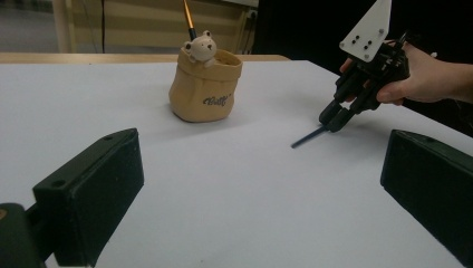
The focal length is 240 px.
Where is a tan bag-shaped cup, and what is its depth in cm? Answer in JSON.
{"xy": [205, 84], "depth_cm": 27.5}
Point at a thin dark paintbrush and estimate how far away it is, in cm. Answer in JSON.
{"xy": [308, 136], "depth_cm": 34.2}
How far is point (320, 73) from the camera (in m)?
0.644
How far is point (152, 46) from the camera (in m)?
1.608
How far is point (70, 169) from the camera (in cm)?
6.3
